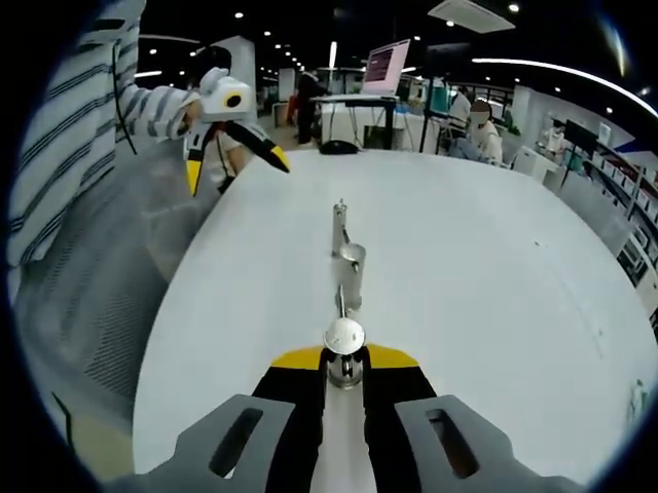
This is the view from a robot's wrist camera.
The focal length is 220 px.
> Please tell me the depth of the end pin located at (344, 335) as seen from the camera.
About 113 millimetres
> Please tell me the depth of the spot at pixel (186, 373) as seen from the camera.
About 133 millimetres
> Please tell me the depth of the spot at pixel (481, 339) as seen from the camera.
About 167 millimetres
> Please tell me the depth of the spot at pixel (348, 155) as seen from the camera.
About 561 millimetres
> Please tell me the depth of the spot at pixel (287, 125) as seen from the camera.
About 4369 millimetres
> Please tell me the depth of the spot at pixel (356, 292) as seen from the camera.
About 180 millimetres
